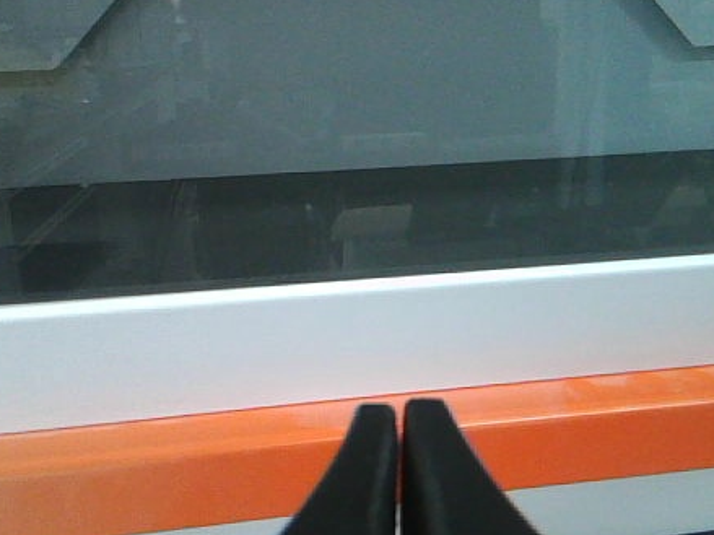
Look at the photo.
<question>What is the projected distance from the fingertips to the orange bar along the approach direction? Answer in a sentence.</question>
<answer>Moving straight along its axis, the tool tip reaches the level of the orange bar after 7.3 cm.</answer>
<question>Compute the lateral displacement of the orange bar from the center of the fingertips. Answer in a sentence.</question>
<answer>To line the gripper up with the orange bar, it needs to move 10.0 cm left.</answer>
<question>In the wrist cam view, is the orange bar up or down from where the gripper points, and by how much? Answer in a sentence.</question>
<answer>Seen from the wrist camera, the orange bar sits off the gripper axis vertically, at 6.2 cm down.</answer>
